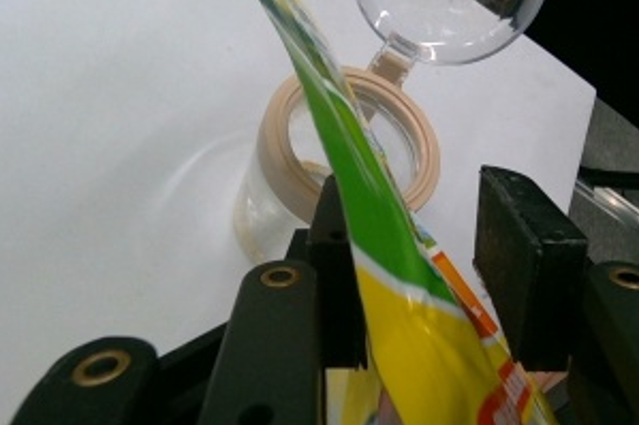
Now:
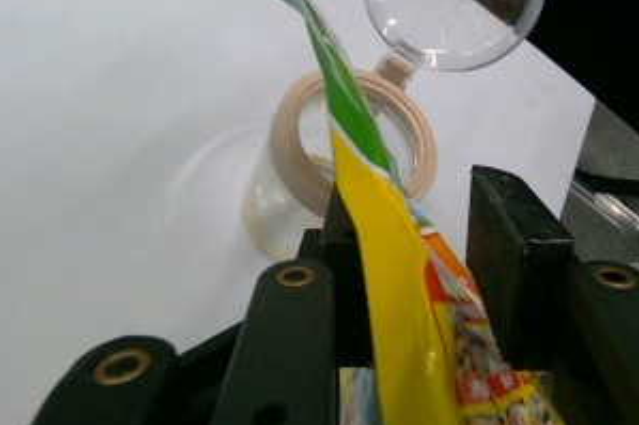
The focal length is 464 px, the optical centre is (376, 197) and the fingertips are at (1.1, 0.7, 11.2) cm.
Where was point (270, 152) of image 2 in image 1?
[259, 160]
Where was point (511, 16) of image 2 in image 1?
[511, 4]
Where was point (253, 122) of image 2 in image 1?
[240, 130]
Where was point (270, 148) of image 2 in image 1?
[259, 156]
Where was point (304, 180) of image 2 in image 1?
[296, 188]
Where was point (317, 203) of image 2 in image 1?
[309, 211]
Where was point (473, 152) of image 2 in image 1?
[474, 151]
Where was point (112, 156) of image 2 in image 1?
[90, 172]
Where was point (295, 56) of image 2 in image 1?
[283, 58]
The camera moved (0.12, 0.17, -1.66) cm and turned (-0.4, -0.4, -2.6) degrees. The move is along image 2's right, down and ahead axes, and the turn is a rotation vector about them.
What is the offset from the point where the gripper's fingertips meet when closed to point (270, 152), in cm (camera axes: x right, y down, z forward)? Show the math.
In image 1: (259, 160)
Lens distortion: small
Without the rotation = (259, 160) rotated by (0.4, 0.4, 2.6) degrees = (264, 152)
Shift in x = 264 - 270 = -6 px, too small to triangulate
Depth by eye ≈ 21.0 cm
Right of the camera = (x - centre x) * depth / focal length = (270 - 376) * 21.0 / 464 = -4.8 cm
Down from the camera = (y - centre y) * depth / focal length = (152 - 197) * 21.0 / 464 = -2.0 cm
From the fingertips = (right, down, depth) - fingertips = (-4.8, -2.0, 21.0) - (1.1, 0.7, 11.2) = (-5.9, -2.7, 9.8) cm
Is that point where the fingertips would close? no
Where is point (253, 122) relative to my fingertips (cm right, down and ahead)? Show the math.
In image 1: (240, 130)
Lens distortion: small
Without the rotation = (240, 130) rotated by (0.4, 0.4, 2.6) degrees = (247, 121)
Shift in x = 247 - 253 = -6 px, too small to triangulate
Depth by eye ≈ 30.2 cm
Right of the camera = (x - centre x) * depth / focal length = (253 - 376) * 30.2 / 464 = -8.0 cm
Down from the camera = (y - centre y) * depth / focal length = (122 - 197) * 30.2 / 464 = -4.9 cm
From the fingertips = (right, down, depth) - fingertips = (-8.0, -4.9, 30.2) - (1.1, 0.7, 11.2) = (-9.1, -5.6, 19.0) cm
Is that point where the fingertips would close? no
